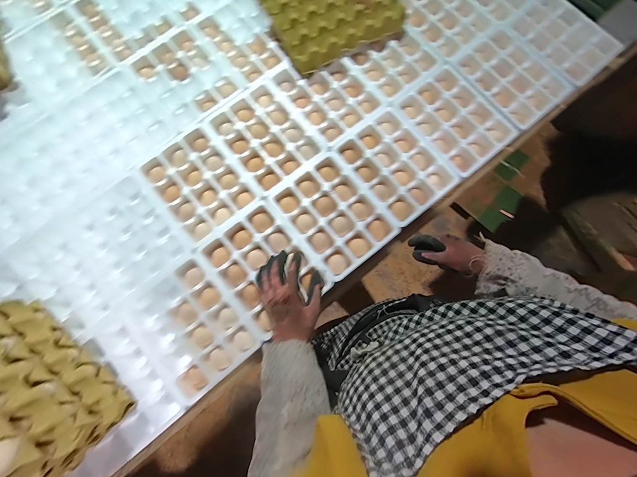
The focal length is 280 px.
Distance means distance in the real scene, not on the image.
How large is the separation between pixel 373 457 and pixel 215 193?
56.8 cm

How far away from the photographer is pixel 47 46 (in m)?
0.720

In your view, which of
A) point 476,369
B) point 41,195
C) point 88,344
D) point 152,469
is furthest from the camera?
point 152,469

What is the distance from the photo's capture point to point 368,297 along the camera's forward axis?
140.8 centimetres

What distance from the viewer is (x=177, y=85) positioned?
678 mm

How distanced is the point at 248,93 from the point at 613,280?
1.559 m

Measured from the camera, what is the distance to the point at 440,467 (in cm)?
18.8

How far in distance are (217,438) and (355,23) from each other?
1705 mm

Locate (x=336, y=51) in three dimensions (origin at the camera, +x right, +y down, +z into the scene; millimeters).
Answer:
(43, -454, 672)

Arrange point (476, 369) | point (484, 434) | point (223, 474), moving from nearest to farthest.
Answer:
point (484, 434), point (476, 369), point (223, 474)

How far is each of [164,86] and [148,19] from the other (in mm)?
227

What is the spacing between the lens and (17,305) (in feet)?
1.646

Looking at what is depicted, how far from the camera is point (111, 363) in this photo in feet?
1.775

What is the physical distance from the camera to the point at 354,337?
0.500 meters

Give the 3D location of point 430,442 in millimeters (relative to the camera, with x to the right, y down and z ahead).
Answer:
(77, 141, 191)

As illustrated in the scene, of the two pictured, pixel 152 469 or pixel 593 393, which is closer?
pixel 593 393

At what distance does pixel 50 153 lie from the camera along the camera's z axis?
0.653m

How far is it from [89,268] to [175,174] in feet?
0.896

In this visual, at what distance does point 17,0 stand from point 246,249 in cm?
95.4

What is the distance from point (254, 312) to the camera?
0.554 m

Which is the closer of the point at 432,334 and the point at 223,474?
the point at 432,334

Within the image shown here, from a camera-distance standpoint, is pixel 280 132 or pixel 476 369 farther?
pixel 280 132

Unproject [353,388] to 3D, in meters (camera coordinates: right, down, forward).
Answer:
(0.035, 0.152, 0.281)
